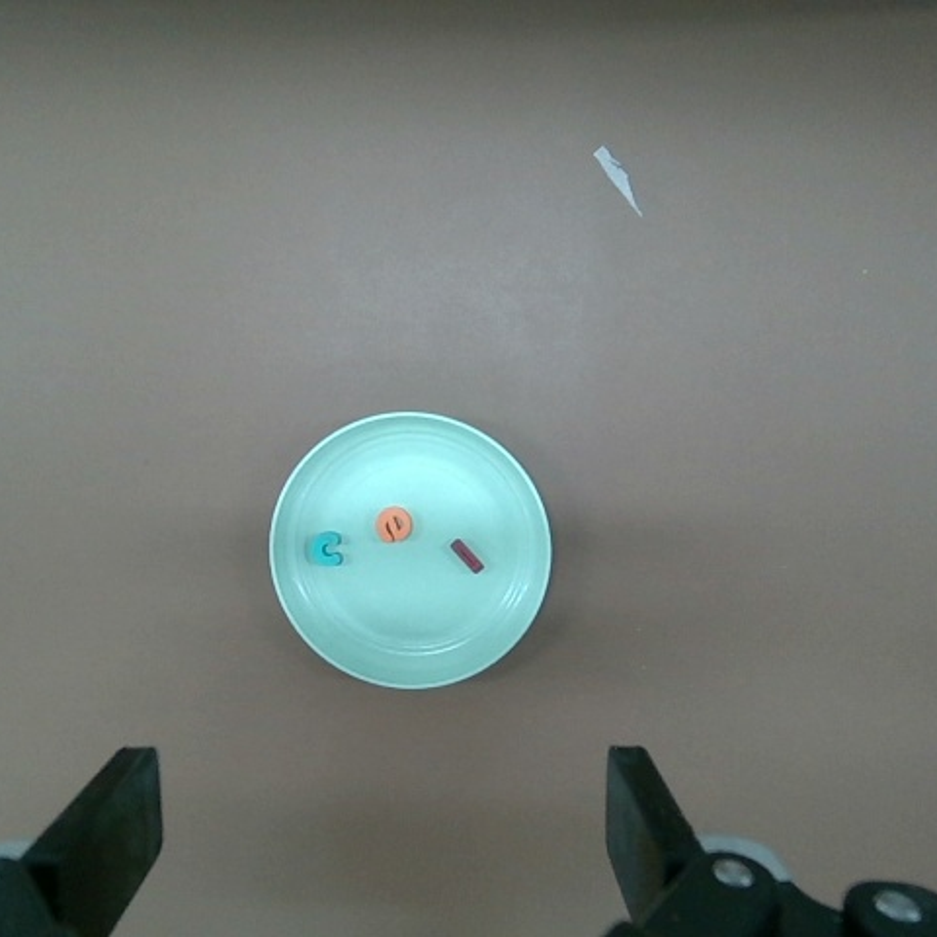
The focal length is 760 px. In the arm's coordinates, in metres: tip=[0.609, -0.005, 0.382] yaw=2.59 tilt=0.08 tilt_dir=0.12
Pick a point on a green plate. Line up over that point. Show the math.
Green plate: pixel (403, 615)
Where the gripper would land: (452, 490)
Offset right in the picture ≈ -0.037 m
Offset up in the picture ≈ -0.092 m
Picture right, in the arm's axes = (cos(yaw), sin(yaw)) = (cos(2.59), sin(2.59)) = (-0.852, 0.524)
Picture up, in the arm's axes = (-sin(yaw), cos(yaw)) = (-0.524, -0.852)
Move = offset right × picture right + offset up × picture up = -0.037 × (-0.852, 0.524) + (-0.092) × (-0.524, -0.852) = (0.080, 0.059) m
Target = tip + move = (0.609, -0.005) + (0.080, 0.059) = (0.689, 0.054) m
Distance to move = √(0.080² + 0.059²) = 0.099 m
Lined up already (within 0.02 m)? 0.099 ≥ 0.02, so no
